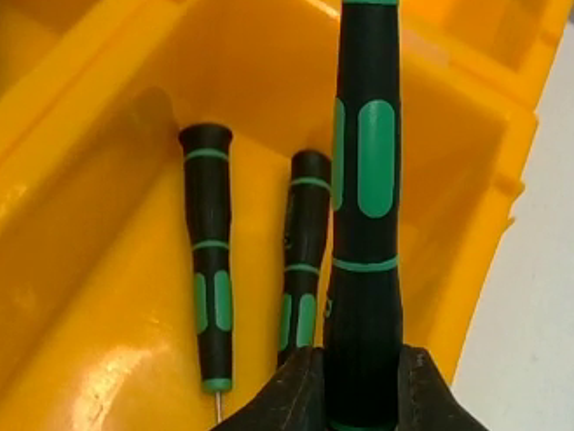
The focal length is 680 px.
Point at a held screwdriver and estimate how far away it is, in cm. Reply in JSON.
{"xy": [365, 177], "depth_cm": 12.5}
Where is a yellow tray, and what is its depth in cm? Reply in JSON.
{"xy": [16, 334], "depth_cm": 18.7}
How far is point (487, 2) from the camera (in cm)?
35.4
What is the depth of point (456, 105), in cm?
22.1
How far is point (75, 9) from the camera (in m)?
0.244
